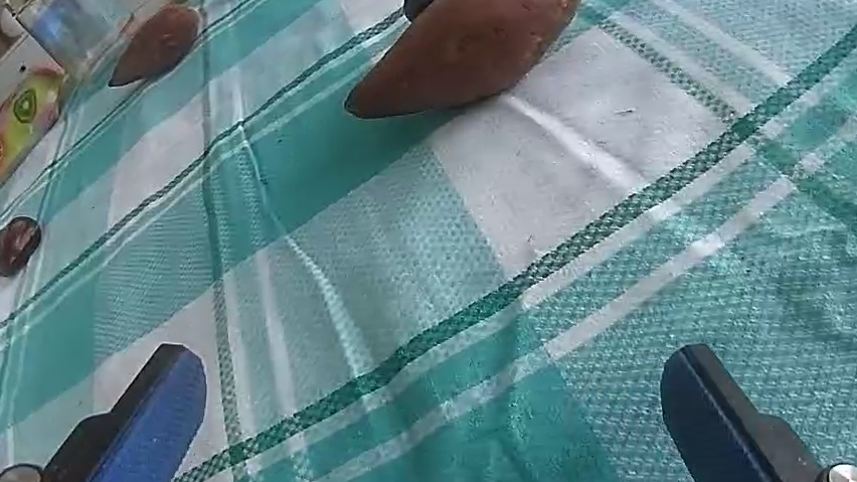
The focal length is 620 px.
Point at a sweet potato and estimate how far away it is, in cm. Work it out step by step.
Position in the image: (484, 31)
Endpoints: (426, 6), (508, 87)
Apparent span = sqrt((508 - 426)^2 + (87 - 6)^2) = 115 px
Real span: about 4.1 cm
Depth = focal length * real span / apparent span = 620 * 4.1 / 115 = 22.1 cm
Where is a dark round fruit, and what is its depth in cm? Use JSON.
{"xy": [20, 235], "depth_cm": 35.6}
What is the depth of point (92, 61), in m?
0.535
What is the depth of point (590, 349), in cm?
14.1
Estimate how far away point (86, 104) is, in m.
0.511
